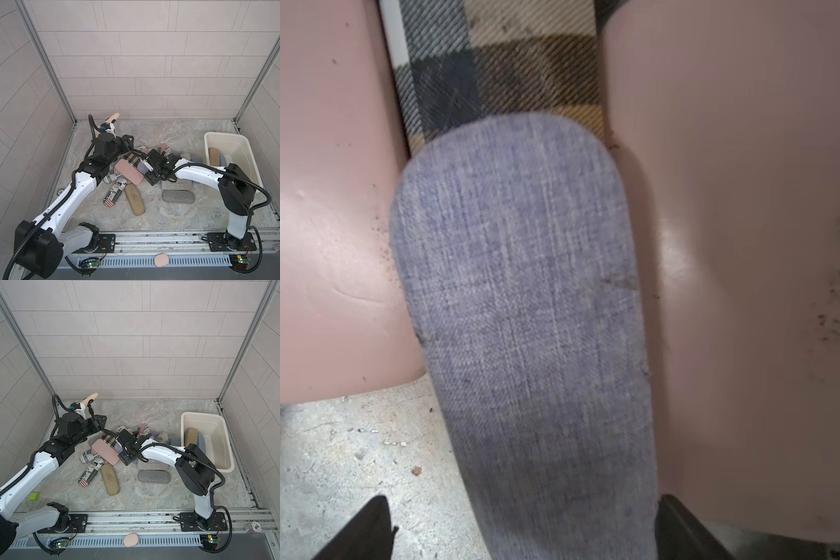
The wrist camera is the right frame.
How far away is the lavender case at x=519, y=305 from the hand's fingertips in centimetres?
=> 5.3 centimetres
